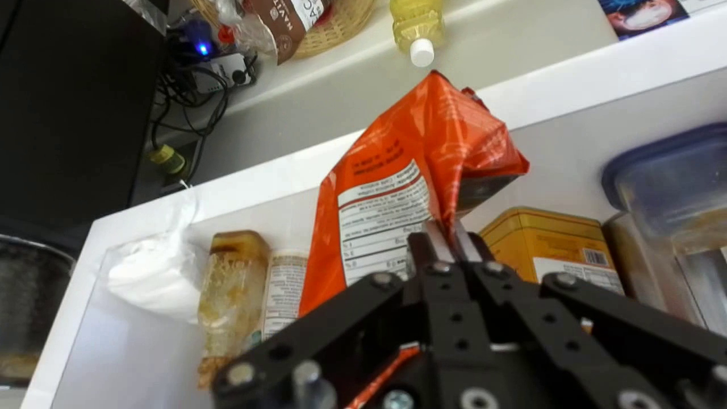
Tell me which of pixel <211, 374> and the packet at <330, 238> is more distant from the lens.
pixel <211, 374>
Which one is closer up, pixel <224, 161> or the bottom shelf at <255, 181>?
bottom shelf at <255, 181>
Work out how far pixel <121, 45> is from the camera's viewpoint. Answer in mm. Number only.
500
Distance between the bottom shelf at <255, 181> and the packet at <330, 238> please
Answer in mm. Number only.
159
